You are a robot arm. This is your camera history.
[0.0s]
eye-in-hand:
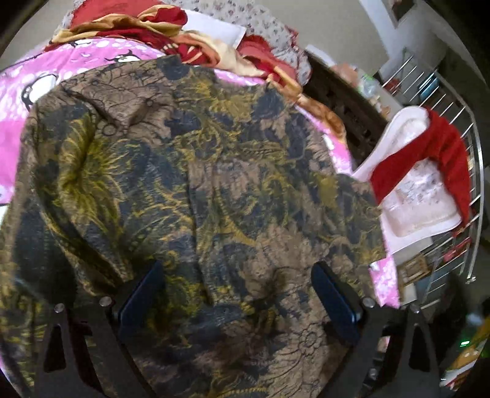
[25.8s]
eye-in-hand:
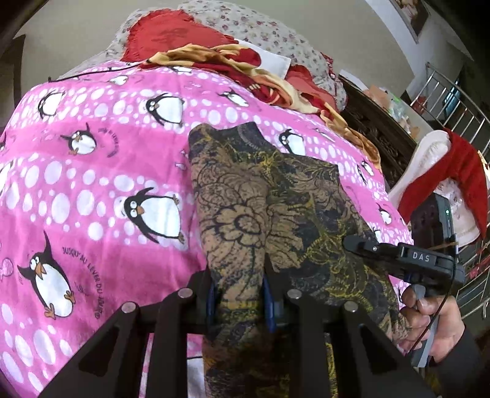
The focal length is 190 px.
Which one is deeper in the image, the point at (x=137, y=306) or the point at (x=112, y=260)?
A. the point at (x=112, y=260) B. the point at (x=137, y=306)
A. the point at (x=112, y=260)

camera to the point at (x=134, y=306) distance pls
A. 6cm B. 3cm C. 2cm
A. 6cm

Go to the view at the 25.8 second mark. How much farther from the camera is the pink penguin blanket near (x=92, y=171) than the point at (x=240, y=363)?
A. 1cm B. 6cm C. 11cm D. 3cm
B. 6cm

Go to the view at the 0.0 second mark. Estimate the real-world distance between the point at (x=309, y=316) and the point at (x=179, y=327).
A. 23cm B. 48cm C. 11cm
C. 11cm

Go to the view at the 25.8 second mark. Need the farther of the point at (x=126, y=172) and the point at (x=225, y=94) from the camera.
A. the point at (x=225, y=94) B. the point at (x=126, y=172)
A. the point at (x=225, y=94)

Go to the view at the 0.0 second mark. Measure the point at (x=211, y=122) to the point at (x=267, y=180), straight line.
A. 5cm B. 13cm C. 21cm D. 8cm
D. 8cm

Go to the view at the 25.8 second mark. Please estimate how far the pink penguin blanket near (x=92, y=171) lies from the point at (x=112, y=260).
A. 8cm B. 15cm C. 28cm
A. 8cm

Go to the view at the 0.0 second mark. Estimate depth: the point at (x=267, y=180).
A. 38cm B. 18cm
B. 18cm

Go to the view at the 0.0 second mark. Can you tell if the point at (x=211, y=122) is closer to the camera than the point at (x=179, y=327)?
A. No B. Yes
A. No

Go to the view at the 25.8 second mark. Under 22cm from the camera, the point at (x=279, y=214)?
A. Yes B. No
A. Yes

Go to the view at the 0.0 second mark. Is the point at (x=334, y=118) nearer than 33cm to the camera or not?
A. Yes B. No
B. No

